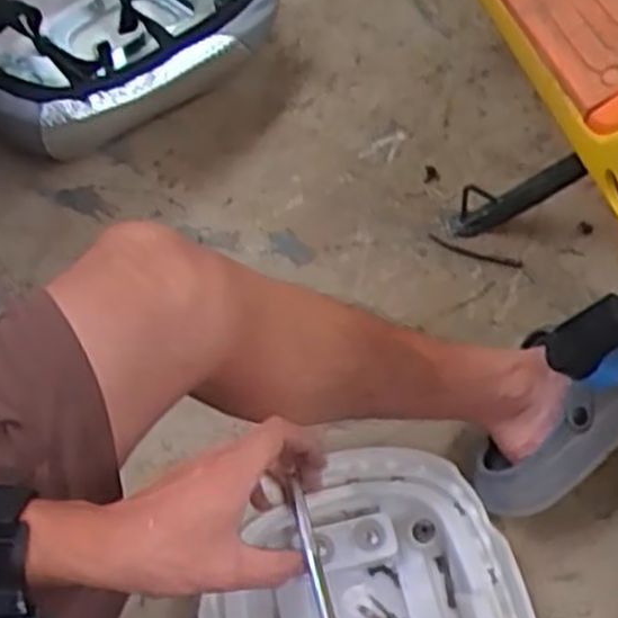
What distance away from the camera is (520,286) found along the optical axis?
91.8 centimetres

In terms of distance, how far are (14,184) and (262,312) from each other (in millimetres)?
444

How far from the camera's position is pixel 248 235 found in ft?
3.059

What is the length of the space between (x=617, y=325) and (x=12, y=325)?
1.198 ft

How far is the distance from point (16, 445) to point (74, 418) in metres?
0.041

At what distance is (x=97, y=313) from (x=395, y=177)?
18.94 inches

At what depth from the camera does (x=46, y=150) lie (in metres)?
0.910

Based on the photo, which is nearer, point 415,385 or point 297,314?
point 297,314

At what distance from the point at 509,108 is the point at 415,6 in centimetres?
18.7

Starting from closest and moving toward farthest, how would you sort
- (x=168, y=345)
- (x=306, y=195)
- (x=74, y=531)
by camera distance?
(x=74, y=531) → (x=168, y=345) → (x=306, y=195)

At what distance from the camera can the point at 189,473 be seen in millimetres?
497

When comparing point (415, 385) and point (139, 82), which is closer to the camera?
point (415, 385)

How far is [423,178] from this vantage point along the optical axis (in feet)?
3.132

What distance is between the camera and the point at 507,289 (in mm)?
913

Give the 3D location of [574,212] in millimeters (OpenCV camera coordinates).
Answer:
(282, -103, 937)

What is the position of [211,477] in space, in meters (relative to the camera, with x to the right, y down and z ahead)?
(-0.054, 0.093, 0.491)

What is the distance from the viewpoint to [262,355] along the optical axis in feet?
2.113

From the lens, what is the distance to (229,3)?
3.058 feet

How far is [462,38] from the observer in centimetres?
102.4

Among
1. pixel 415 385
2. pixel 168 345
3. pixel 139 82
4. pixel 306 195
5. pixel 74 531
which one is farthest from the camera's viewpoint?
pixel 306 195

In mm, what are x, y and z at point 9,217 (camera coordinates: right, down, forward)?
(-316, -96, 933)

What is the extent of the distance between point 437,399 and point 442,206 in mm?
276

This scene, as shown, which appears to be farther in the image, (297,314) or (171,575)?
(297,314)
